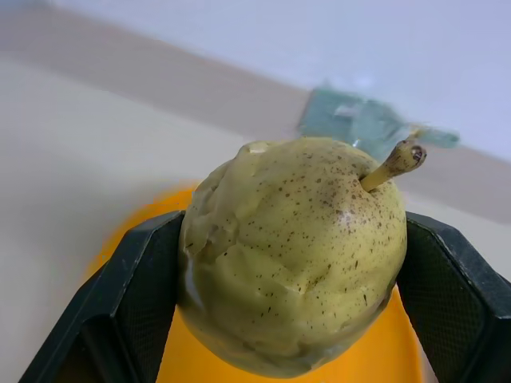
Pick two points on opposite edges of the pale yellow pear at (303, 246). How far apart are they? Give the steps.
Physical size ≈ 5.6 cm
Opposite edges: (183, 221), (400, 267)
Size in the image = √((400 − 183)² + (267 − 221)²) = 222 px
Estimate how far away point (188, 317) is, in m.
0.083
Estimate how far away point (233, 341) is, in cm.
7.3
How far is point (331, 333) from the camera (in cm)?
6.7
